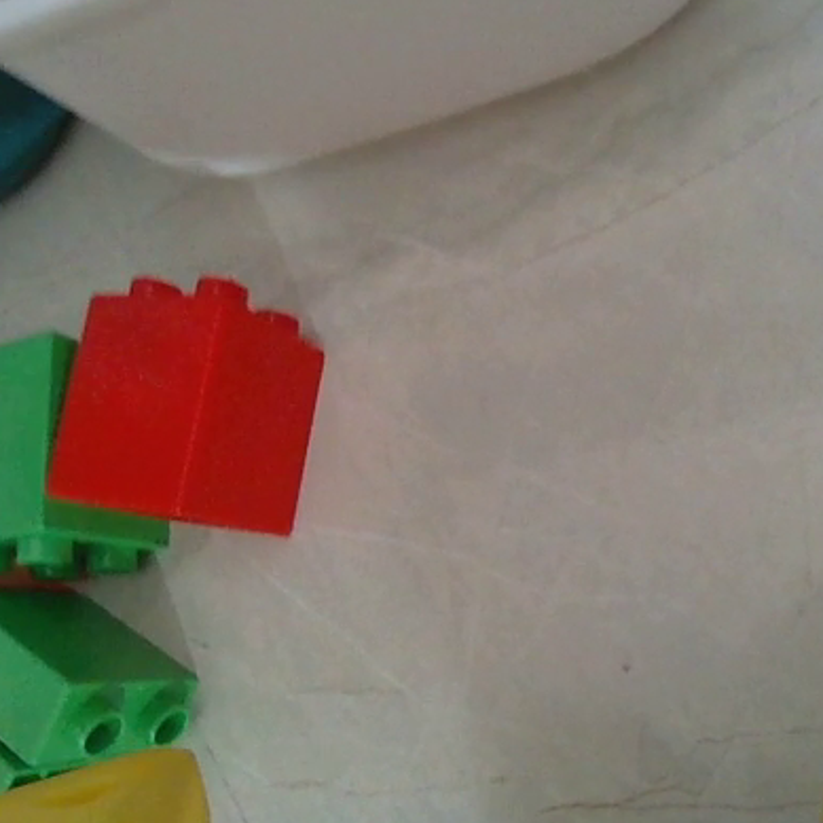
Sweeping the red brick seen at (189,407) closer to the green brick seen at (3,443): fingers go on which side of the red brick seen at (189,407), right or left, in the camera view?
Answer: right
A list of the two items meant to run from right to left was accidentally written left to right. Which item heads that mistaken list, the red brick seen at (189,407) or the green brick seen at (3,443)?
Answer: the green brick
